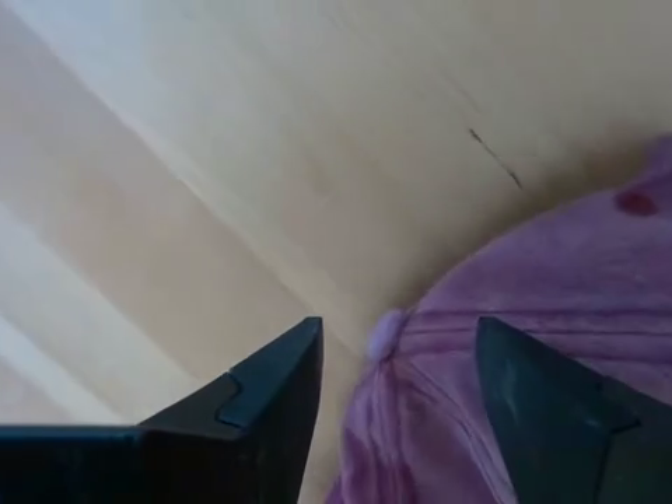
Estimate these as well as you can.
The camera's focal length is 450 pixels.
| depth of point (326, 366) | 151 mm. |
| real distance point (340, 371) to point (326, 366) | 5 mm. |
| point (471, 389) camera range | 122 mm. |
